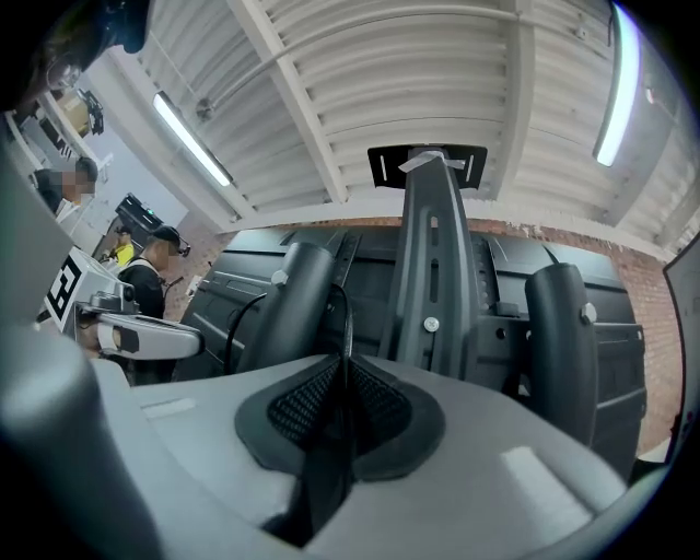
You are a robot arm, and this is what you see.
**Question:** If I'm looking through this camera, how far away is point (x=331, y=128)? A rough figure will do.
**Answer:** around 101 centimetres

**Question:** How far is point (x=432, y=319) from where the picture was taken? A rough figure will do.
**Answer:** around 12 centimetres

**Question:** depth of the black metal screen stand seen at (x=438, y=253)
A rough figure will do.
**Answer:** around 15 centimetres

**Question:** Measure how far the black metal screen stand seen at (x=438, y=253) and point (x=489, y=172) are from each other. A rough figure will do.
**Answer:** around 152 centimetres

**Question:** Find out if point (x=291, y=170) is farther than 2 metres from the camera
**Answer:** no

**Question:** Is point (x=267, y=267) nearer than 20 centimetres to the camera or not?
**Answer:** no

